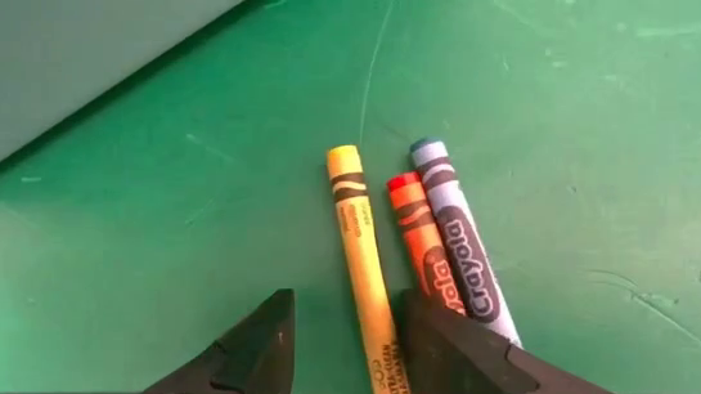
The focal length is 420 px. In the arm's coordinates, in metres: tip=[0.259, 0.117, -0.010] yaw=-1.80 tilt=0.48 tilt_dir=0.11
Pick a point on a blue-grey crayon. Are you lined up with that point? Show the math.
Blue-grey crayon: at (461, 251)
Where the gripper would land: (350, 308)
Offset right in the image ≈ 0.027 m
Offset up in the image ≈ 0.013 m
Image right, in the arm's axes = (cos(yaw), sin(yaw)) = (cos(-1.80), sin(-1.80)) = (-0.227, -0.974)
Image up, in the arm's axes = (-sin(yaw), cos(yaw)) = (0.974, -0.227)
Move = offset right × image right + offset up × image up = 0.027 × (-0.227, -0.974) + 0.013 × (0.974, -0.227) = (0.007, -0.029) m
Target = tip + move = (0.259, 0.117) + (0.007, -0.029) = (0.266, 0.088) m
Distance to move = √(0.007² + (-0.029)²) = 0.030 m
Lined up (within 0.02 m)? 0.030 ≥ 0.02, so no
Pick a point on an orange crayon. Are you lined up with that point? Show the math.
Orange crayon: at (414, 238)
Where the gripper would land: (350, 308)
Offset right in the image ≈ 0.017 m
Offset up in the image ≈ 0.017 m
Image right, in the arm's axes = (cos(yaw), sin(yaw)) = (cos(-1.80), sin(-1.80)) = (-0.227, -0.974)
Image up, in the arm's axes = (-sin(yaw), cos(yaw)) = (0.974, -0.227)
Move = offset right × image right + offset up × image up = 0.017 × (-0.227, -0.974) + 0.017 × (0.974, -0.227) = (0.013, -0.020) m
Target = tip + move = (0.259, 0.117) + (0.013, -0.020) = (0.272, 0.097) m
Distance to move = √(0.013² + (-0.020)²) = 0.024 m
Lined up (within 0.02 m)? 0.024 ≥ 0.02, so no
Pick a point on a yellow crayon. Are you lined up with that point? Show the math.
Yellow crayon: at (363, 296)
Where the gripper would land: (350, 308)
Offset right in the image ≈ 0.004 m
Offset up in the image ≈ 0.003 m
Image right, in the arm's axes = (cos(yaw), sin(yaw)) = (cos(-1.80), sin(-1.80)) = (-0.227, -0.974)
Image up, in the arm's axes = (-sin(yaw), cos(yaw)) = (0.974, -0.227)
Move = offset right × image right + offset up × image up = 0.004 × (-0.227, -0.974) + 0.003 × (0.974, -0.227) = (0.002, -0.005) m
Target = tip + move = (0.259, 0.117) + (0.002, -0.005) = (0.261, 0.112) m
Distance to move = √(0.002² + (-0.005)²) = 0.005 m
Lined up (within 0.02 m)? 0.005 < 0.02, so yes
